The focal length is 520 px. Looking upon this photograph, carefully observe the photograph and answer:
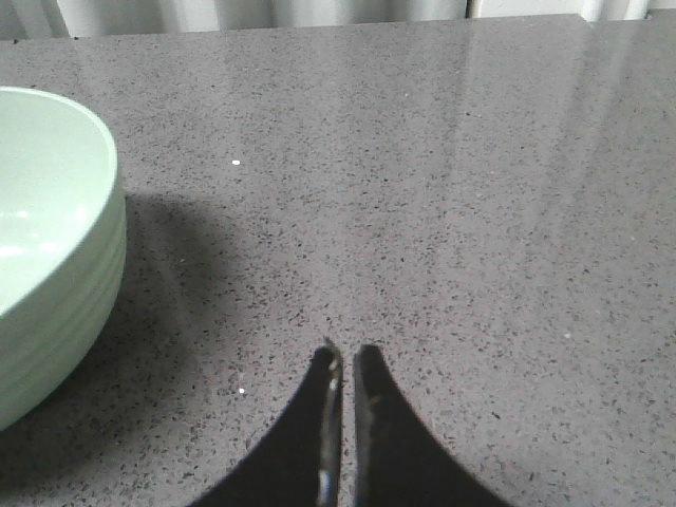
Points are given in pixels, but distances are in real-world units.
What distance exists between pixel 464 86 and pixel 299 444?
0.431 metres

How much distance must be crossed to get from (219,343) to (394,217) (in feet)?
0.450

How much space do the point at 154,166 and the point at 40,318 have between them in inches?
8.82

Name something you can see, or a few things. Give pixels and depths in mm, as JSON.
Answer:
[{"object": "bowl", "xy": [48, 243], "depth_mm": 296}]

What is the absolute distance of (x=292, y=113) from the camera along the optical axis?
431mm

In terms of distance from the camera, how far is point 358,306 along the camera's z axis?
0.919 ft

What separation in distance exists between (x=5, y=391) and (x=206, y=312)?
10.9 centimetres

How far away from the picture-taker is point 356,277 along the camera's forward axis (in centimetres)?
29.6

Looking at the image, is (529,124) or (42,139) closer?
(42,139)

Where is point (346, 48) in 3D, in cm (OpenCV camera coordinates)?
(0.5, -19.6, 52.3)

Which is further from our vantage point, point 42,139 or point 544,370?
point 42,139

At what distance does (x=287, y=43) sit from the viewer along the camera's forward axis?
0.533 meters

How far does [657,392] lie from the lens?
0.239m

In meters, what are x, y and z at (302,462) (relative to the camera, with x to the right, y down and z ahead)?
(-0.005, 0.030, 0.071)

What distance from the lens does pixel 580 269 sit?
0.296 metres

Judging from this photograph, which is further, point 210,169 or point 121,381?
point 210,169

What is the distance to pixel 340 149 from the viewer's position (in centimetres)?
39.2

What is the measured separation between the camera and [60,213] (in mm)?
288
